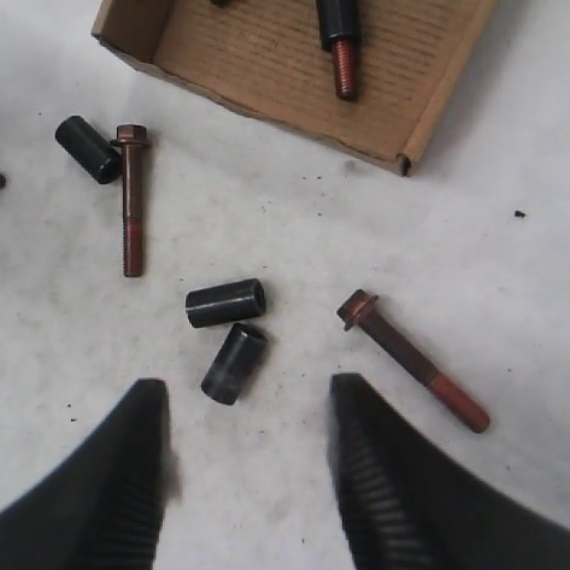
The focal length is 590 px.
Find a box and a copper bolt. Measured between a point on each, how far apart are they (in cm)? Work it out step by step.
Box: pixel (248, 54), depth: about 28.5 cm
Copper bolt: pixel (358, 311), depth: about 24.7 cm
Offset in the image plane: about 12.8 cm
Depth offset = 28.5 - 24.7 = 3.8 cm
Straight-line distance = sqrt(offset in the image plane^2 + depth offset^2) = sqrt(12.8^2 + 3.8^2) = 13.4 cm
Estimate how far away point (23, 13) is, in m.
0.33
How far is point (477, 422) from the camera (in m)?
0.24
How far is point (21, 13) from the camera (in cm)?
32.7
